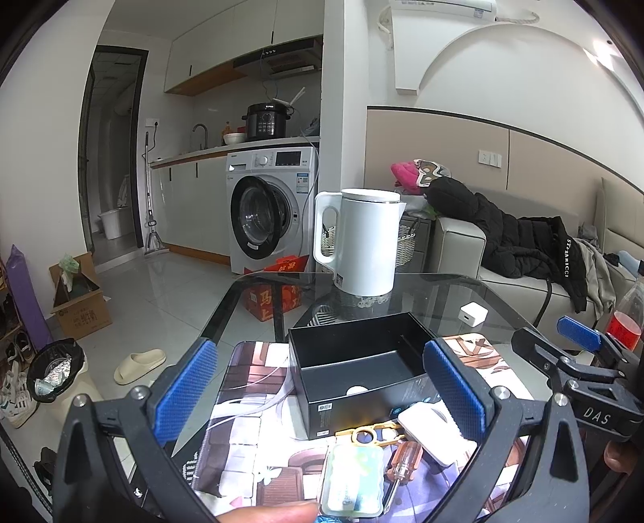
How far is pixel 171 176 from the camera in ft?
5.838

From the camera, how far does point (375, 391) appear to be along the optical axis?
0.677ft

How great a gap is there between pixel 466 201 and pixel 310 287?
0.913m

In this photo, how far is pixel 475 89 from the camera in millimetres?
1131

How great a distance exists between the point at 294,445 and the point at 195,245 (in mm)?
2035

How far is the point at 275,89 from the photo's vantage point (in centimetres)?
167.6

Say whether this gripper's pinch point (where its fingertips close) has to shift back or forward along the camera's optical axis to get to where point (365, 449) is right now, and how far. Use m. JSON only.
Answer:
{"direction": "forward", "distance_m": 0.063}

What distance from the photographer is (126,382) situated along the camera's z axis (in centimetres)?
65.4

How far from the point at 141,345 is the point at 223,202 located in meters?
1.125

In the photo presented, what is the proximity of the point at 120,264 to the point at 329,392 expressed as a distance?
2.349m

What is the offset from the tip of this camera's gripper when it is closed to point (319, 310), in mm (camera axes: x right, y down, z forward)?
(-2, 50, 356)

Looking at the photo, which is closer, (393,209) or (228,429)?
(228,429)

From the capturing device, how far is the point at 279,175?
1.274 metres

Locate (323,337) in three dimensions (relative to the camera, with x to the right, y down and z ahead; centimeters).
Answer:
(0.3, 8.8, 30.5)

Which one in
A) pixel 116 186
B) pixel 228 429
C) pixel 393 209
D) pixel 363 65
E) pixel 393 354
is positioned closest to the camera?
pixel 228 429

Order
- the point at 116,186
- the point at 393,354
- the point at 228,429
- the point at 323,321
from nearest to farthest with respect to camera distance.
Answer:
the point at 228,429, the point at 393,354, the point at 323,321, the point at 116,186

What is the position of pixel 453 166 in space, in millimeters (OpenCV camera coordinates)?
(887, -676, 1388)

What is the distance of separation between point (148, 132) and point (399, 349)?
264.8 centimetres

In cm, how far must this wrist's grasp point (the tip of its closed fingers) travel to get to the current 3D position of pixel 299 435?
17.7

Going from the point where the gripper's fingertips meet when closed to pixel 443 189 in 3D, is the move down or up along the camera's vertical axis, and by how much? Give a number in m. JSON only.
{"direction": "up", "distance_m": 0.410}

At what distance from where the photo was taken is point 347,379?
30.3cm

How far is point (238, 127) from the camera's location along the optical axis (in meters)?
1.905

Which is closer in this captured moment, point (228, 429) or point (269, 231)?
point (228, 429)

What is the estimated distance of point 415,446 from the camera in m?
0.185

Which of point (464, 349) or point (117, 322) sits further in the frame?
point (117, 322)

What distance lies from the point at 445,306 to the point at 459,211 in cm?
74.5

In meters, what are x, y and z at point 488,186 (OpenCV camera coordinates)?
(1.134, -0.548, 1.321)
